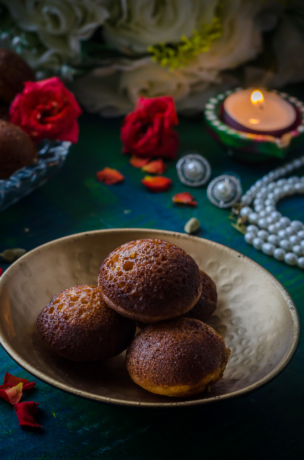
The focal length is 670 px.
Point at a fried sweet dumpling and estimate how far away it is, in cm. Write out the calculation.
Position in the image: (177, 357)
Edges: (126, 361), (229, 353)
Size in the image = sqrt((229 - 126)^2 + (361 - 353)^2) = 103 px
Physical size: about 3.8 cm
Depth = focal length * physical size / size in the image = 670 * 3.8 / 103 = 24.7 cm
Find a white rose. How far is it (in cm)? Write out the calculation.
Position in the image: (147, 83)
Edges: (71, 88), (236, 82)
Size in the image = sqrt((236 - 71)^2 + (88 - 82)^2) = 165 px
Physical size: about 10.8 cm
Depth = focal length * physical size / size in the image = 670 * 10.8 / 165 = 43.9 cm
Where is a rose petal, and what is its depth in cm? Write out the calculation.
Position in the image: (17, 380)
Edges: (4, 378), (34, 385)
Size in the image = sqrt((34 - 4)^2 + (385 - 378)^2) = 31 px
Physical size: about 1.3 cm
Depth = focal length * physical size / size in the image = 670 * 1.3 / 31 = 28.1 cm
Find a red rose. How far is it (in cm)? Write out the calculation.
Position in the image: (46, 111)
Edges: (16, 96), (78, 127)
Size in the image = sqrt((78 - 16)^2 + (127 - 96)^2) = 69 px
Physical size: about 3.8 cm
Depth = focal length * physical size / size in the image = 670 * 3.8 / 69 = 36.9 cm
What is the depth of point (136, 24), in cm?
41.5
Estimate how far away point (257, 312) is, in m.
0.271
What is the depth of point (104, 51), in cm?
42.9
